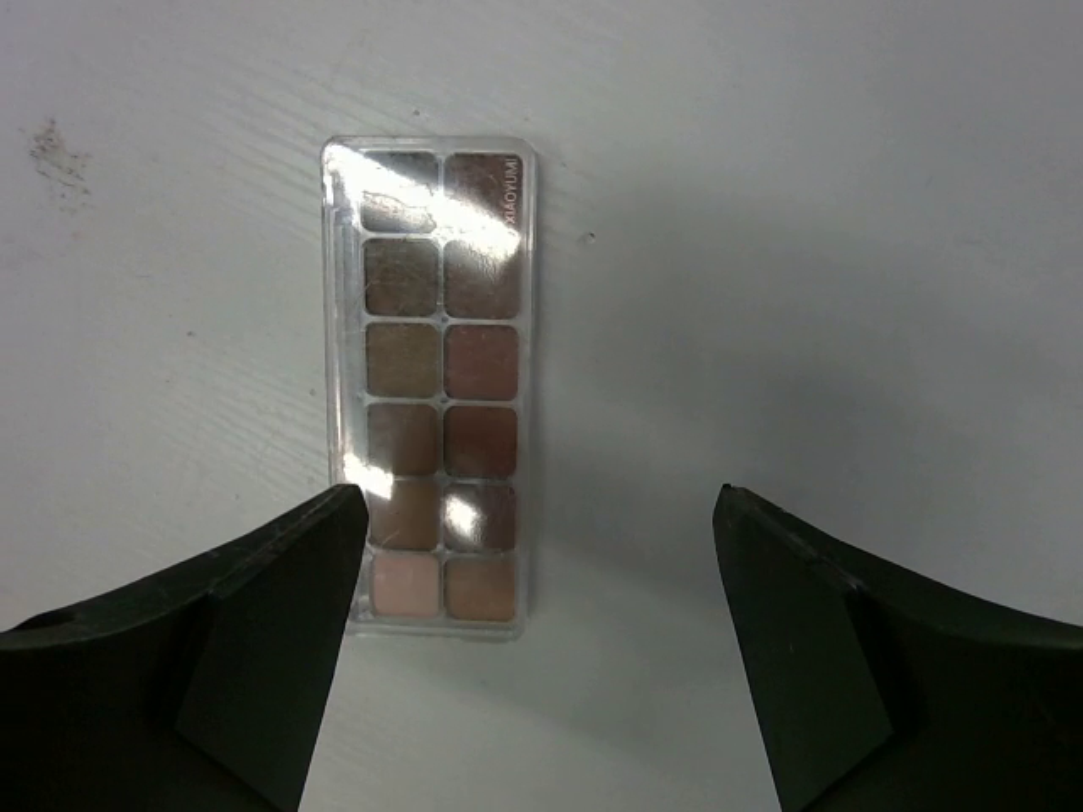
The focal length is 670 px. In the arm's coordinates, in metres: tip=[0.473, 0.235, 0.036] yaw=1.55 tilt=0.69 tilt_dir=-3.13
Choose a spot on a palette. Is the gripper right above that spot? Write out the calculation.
Palette: pixel (427, 215)
Going straight down, the gripper lands at: (541, 461)
Error right in the image: about -0.028 m
Error up in the image: about 0.064 m
Image right, in the arm's axes = (cos(yaw), sin(yaw)) = (cos(1.55), sin(1.55)) = (0.021, 1.000)
Image up, in the arm's axes = (-sin(yaw), cos(yaw)) = (-1.000, 0.021)
Move = error right * image right + error up * image up = -0.028 * (0.021, 1.000) + 0.064 * (-1.000, 0.021) = (-0.065, -0.027) m
New position = tip + move = (0.473, 0.235) + (-0.065, -0.027) = (0.408, 0.208) m
Length of the move = sqrt((-0.065)^2 + (-0.027)^2) = 0.070 m
Lined up (within 0.02 m)? 0.070 >= 0.02, so no
